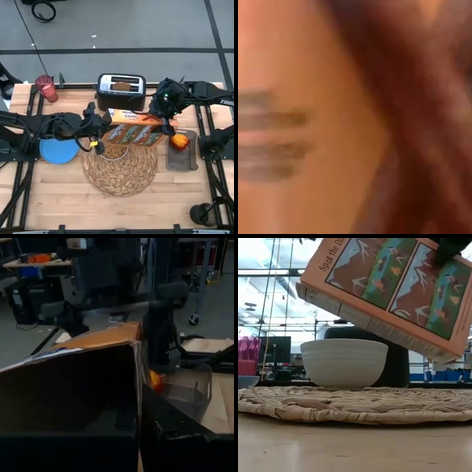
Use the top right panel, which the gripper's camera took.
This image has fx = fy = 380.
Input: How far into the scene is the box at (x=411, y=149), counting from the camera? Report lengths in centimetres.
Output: roughly 6.1 cm
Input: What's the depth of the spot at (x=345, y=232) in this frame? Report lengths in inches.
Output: roughly 2.4 in
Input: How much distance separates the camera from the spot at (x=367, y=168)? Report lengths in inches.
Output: roughly 2.4 in
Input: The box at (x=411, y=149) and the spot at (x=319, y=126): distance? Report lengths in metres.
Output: roughly 0.015 m
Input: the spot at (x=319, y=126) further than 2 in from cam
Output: yes
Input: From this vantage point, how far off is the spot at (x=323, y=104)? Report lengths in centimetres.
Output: roughly 6.2 cm
